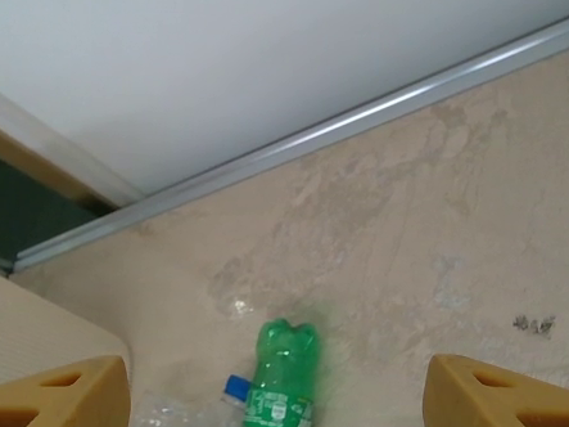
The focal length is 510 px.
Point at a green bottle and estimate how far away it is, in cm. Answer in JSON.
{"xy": [283, 385], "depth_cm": 44.7}
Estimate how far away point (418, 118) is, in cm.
58.0
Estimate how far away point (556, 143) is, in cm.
47.7
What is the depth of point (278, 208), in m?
0.628
